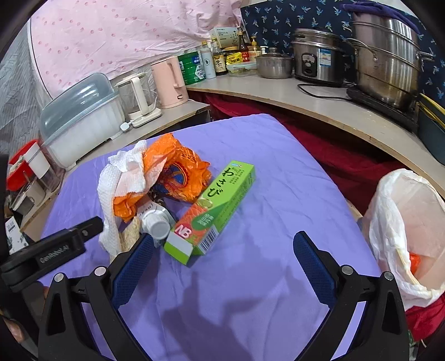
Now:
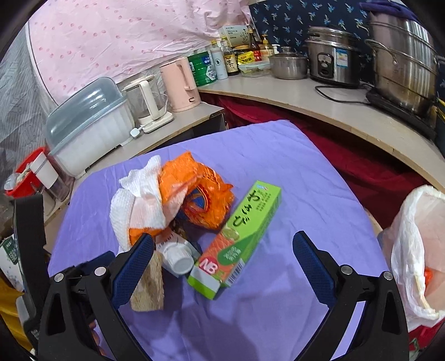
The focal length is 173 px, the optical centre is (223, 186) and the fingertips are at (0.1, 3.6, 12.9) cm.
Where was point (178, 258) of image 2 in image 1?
[155, 222]
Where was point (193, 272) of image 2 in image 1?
[169, 238]
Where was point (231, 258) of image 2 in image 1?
[204, 224]
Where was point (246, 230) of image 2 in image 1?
[219, 200]
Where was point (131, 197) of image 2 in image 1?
[118, 172]
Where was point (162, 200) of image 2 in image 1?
[144, 169]
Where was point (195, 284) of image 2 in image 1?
[171, 250]
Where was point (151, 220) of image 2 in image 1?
[133, 186]
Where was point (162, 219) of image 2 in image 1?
[142, 182]
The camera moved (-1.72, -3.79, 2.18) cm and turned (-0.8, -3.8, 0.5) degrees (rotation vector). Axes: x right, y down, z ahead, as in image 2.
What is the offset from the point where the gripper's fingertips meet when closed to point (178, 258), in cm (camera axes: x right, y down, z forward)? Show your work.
In image 1: (155, 222)
Lens distortion: too large to triangulate
Estimated depth: about 16.9 cm
Right of the camera: about -4.9 cm
Down from the camera: about 7.8 cm
From the fingertips = (right, down, depth) - fingertips = (-4.9, 7.8, 16.9) - (0.1, 3.6, 12.9) = (-5.0, 4.2, 4.0) cm
Is that point where the fingertips would close? no
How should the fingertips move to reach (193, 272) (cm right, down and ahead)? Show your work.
In image 1: (169, 238)
Lens distortion: too large to triangulate
Estimated depth: about 17.6 cm
Right of the camera: about -3.4 cm
Down from the camera: about 9.8 cm
From the fingertips = (right, down, depth) - fingertips = (-3.4, 9.8, 17.6) - (0.1, 3.6, 12.9) = (-3.5, 6.2, 4.7) cm
Is that point where the fingertips would close? no
